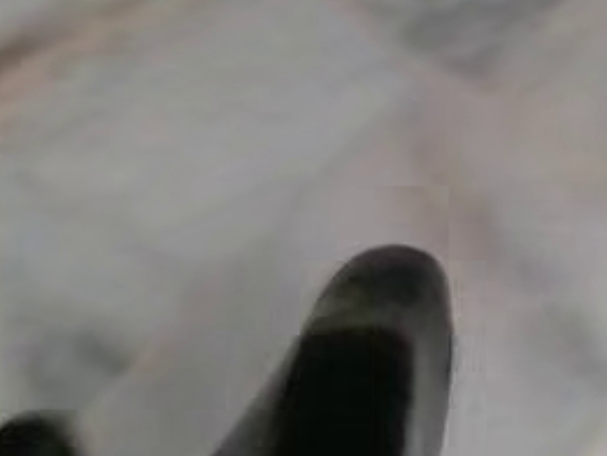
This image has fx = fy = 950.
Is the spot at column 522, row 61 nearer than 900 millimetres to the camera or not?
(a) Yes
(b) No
a
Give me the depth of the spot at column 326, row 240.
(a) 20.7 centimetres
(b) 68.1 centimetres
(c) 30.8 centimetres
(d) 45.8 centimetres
b
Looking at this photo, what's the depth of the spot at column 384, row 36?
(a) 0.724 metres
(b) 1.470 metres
a
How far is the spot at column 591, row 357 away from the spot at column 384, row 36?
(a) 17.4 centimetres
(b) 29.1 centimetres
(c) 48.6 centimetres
b
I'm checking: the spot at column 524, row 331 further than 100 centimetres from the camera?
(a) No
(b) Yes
a
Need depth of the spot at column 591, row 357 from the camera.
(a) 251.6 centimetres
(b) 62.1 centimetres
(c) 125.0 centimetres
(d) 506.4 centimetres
b
